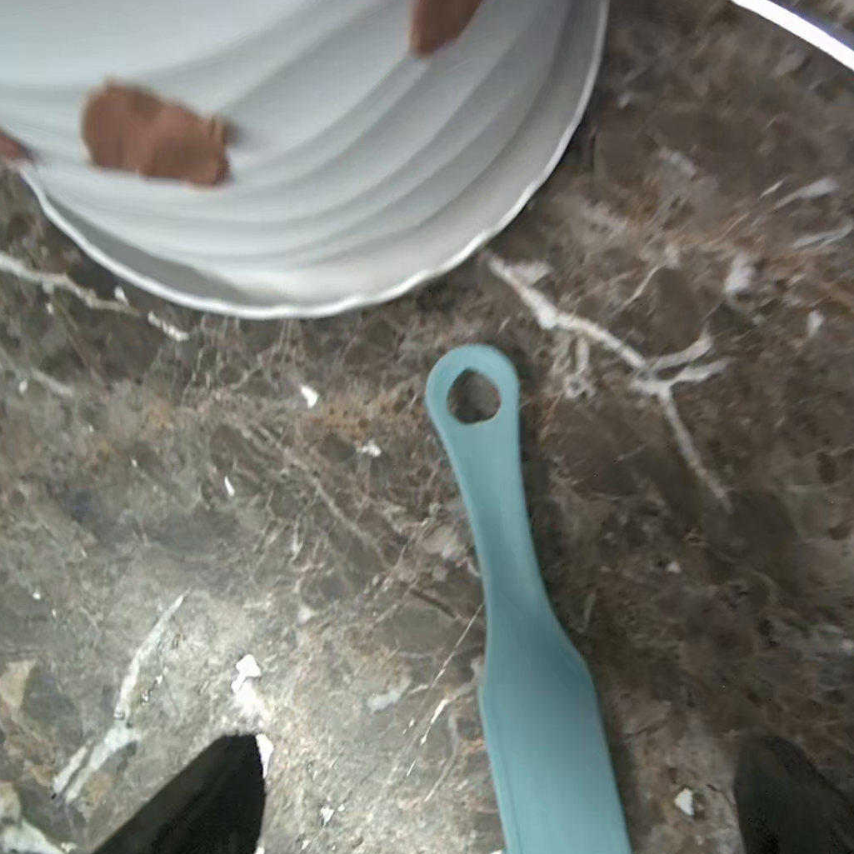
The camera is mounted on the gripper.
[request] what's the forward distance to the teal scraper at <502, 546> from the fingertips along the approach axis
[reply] 9 cm
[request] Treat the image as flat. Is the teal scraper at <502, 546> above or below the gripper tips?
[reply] above
